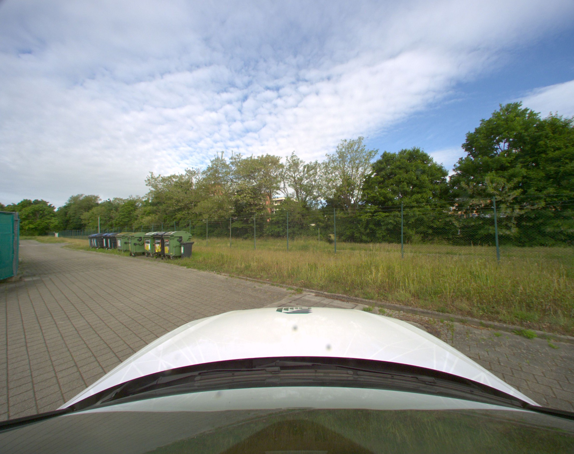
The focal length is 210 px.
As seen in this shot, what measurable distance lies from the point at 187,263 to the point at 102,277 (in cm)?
267

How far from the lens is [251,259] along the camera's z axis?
9008 millimetres

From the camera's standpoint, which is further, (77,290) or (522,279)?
(77,290)

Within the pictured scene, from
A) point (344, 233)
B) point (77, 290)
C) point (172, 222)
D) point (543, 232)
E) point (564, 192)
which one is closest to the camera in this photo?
point (77, 290)

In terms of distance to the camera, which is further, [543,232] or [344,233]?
[344,233]

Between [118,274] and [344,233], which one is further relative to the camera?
[344,233]

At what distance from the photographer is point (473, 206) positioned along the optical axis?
2127cm

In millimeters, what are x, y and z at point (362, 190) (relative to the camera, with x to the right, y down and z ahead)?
(7401, -3536, 22104)

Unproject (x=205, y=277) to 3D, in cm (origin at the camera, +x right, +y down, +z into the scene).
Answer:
(-274, 164, 690)

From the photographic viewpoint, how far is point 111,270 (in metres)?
8.00

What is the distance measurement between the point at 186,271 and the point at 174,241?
3.28 m

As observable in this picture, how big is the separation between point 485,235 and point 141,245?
26.3 metres

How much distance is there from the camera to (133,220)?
5943 cm

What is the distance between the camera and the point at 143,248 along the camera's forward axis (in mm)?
12950

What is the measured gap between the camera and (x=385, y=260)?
20.3 ft

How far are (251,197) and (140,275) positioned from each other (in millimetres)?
23048

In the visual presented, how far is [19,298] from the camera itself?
193 inches

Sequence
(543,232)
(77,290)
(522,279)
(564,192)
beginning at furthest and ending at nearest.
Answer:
(543,232), (564,192), (77,290), (522,279)

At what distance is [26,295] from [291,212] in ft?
81.9

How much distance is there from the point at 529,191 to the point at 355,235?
15.1 meters

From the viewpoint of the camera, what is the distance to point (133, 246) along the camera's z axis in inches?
499

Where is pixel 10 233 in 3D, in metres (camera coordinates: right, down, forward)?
(-7.93, 0.21, 6.07)

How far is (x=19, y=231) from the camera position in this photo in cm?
641
